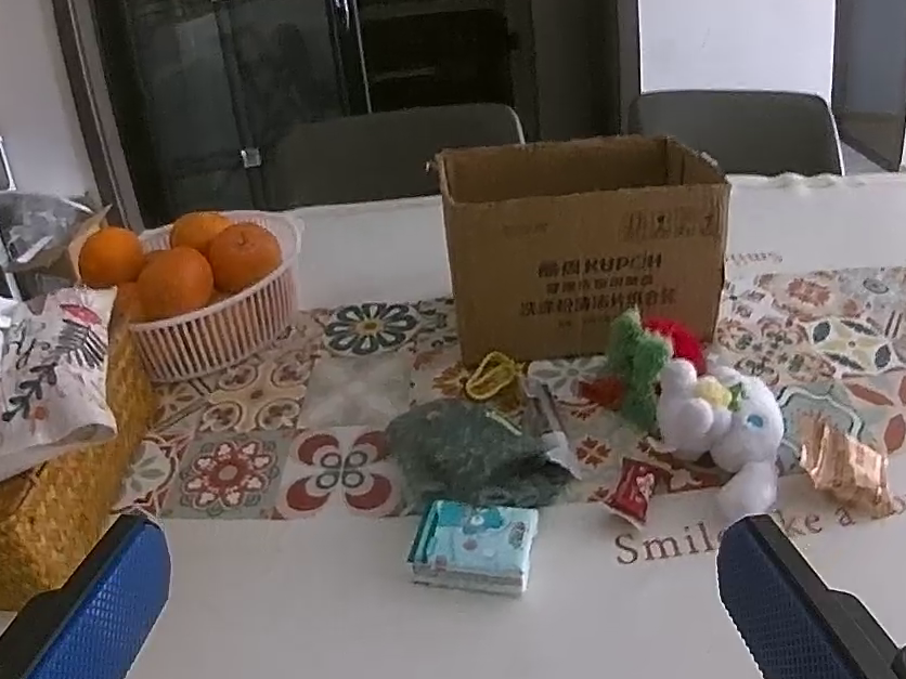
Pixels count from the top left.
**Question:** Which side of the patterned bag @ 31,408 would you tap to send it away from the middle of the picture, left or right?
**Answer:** right

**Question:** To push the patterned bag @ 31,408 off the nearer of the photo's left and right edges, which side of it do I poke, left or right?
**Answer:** right

